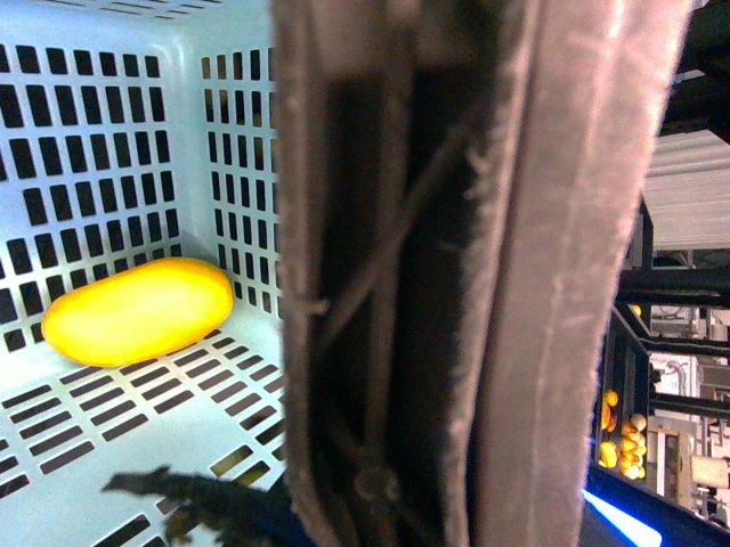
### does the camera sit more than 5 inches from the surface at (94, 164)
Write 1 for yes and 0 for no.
1

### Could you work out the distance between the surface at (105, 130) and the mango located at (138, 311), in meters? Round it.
0.11 meters

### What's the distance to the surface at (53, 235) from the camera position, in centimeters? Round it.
27 centimeters

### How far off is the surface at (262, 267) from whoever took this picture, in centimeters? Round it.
31 centimeters

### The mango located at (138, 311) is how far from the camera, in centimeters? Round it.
28 centimeters

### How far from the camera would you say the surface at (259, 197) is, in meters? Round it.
0.29 meters

